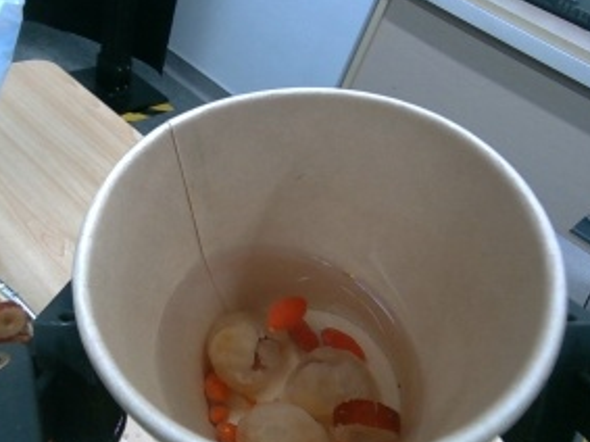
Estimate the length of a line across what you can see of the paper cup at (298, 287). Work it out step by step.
Real size ≈ 7.3 cm
Opposite edges: (74, 287), (563, 287)
Size in the image = 563 − 74 = 489 px
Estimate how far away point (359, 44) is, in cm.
136.1
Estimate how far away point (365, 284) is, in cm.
12.6
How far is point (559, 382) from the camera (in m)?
0.07
